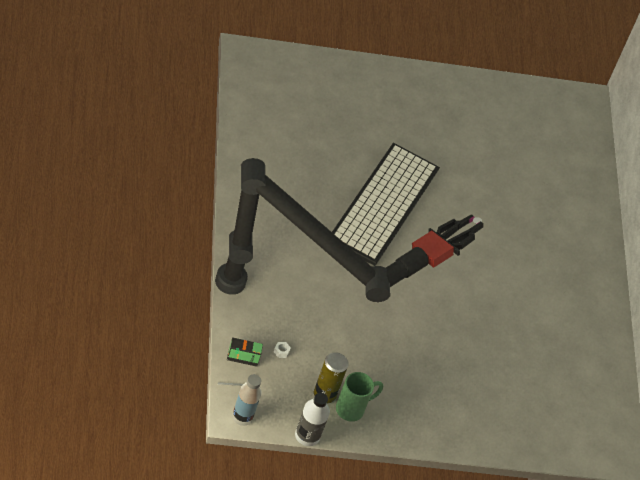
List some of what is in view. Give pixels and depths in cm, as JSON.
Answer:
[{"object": "box", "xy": [244, 352], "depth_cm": 537.5}, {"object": "bottle", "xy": [247, 401], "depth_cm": 523.5}]

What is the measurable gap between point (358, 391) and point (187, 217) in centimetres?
151.4

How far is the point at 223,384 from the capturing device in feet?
17.593

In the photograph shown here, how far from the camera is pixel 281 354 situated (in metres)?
5.430

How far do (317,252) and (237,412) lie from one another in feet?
1.744

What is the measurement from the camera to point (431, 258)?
17.306 feet

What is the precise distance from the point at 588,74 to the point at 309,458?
1738 mm

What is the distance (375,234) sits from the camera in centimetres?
568.9

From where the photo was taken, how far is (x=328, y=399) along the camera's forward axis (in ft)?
17.628

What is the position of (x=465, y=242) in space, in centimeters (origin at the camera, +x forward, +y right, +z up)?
(531.6, 32.1, -0.6)

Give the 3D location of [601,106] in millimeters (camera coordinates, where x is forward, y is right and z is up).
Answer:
(6110, 714, 338)

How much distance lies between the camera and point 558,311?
568.3 centimetres

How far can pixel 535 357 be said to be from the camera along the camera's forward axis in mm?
5587

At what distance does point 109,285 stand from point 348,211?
1.088m

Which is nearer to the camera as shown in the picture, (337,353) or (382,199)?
(337,353)

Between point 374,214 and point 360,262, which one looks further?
point 374,214

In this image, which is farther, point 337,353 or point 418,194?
point 418,194

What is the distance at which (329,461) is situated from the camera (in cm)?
637.7
